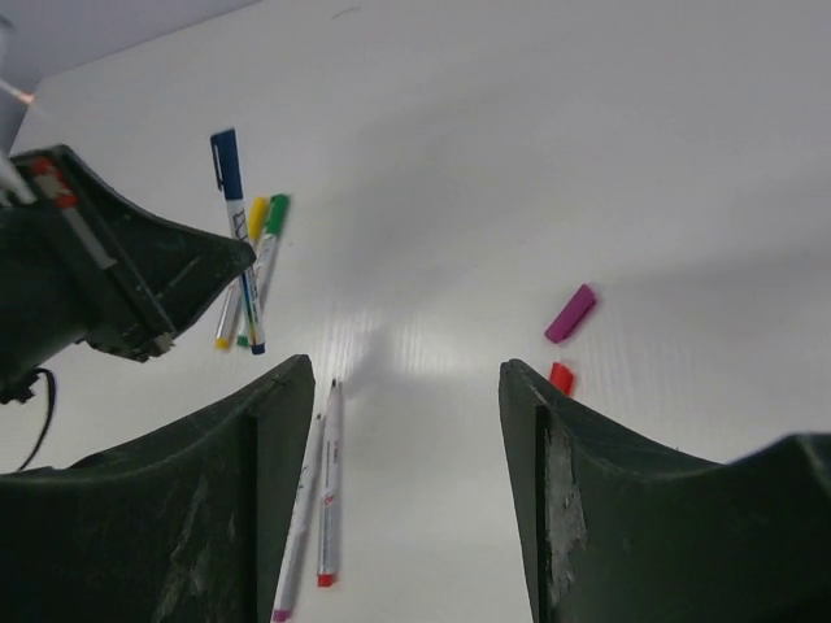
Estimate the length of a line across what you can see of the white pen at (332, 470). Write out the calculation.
True size: about 13.1 cm
Endpoints: (328, 586), (336, 382)
Apparent size = sqrt((336 - 328)^2 + (586 - 382)^2) = 204 px
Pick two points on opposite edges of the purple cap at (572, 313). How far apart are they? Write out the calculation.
True size: about 4.2 cm
Endpoints: (551, 341), (591, 290)
Apparent size = sqrt((591 - 551)^2 + (341 - 290)^2) = 65 px
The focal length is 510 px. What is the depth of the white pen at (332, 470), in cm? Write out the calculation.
Distance from the camera = focal length * true size / apparent size = 510 * 13.1 / 204 = 32.8 cm
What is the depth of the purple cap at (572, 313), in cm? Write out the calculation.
Distance from the camera = focal length * true size / apparent size = 510 * 4.2 / 65 = 33.0 cm
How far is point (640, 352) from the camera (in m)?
0.309
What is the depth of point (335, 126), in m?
0.472
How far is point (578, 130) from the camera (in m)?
0.381
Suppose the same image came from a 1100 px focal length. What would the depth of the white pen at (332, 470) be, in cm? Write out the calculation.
Distance from the camera = focal length * true size / apparent size = 1100 * 13.1 / 204 = 70.6 cm
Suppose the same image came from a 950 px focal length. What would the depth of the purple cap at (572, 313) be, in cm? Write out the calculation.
Distance from the camera = focal length * true size / apparent size = 950 * 4.2 / 65 = 61.4 cm
